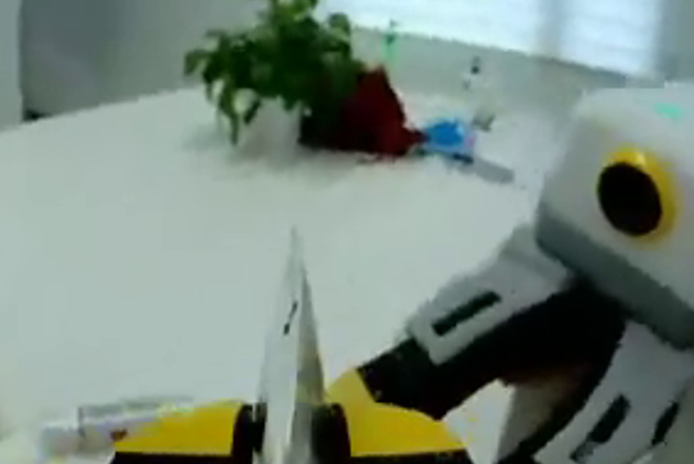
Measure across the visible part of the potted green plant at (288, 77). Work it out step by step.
Actual span: about 30.6 cm
Edges: (224, 30), (336, 113)
Apparent span = sqrt((336 - 224)^2 + (113 - 30)^2) = 139 px
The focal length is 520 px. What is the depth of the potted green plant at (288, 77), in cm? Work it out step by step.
Depth = focal length * actual span / apparent span = 520 * 30.6 / 139 = 114.5 cm
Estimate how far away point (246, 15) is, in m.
2.806
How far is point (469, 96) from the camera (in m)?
1.513
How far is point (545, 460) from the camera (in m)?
0.112
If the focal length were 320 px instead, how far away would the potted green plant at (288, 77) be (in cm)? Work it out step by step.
Depth = focal length * actual span / apparent span = 320 * 30.6 / 139 = 70.4 cm
